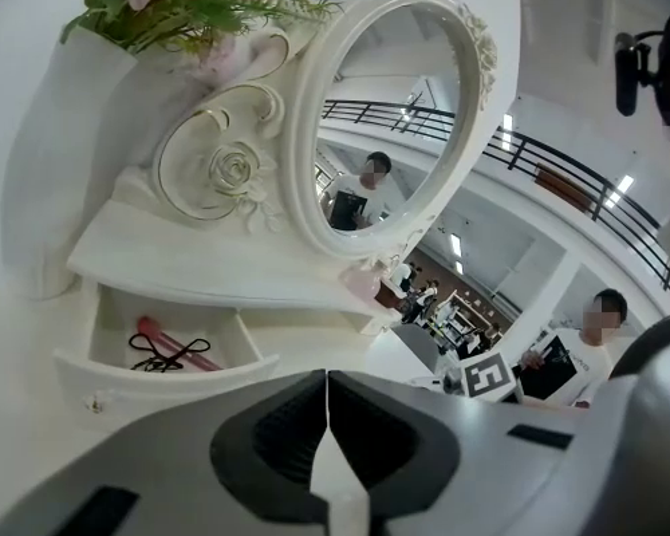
Locate a red stick with one point. Answer: 152,331
Camera-wise, the spot at pixel 454,387 or the spot at pixel 479,177, which is closer? Answer: The spot at pixel 454,387, by the look of it.
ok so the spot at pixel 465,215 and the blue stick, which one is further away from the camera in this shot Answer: No blue stick in view, so I can't say.
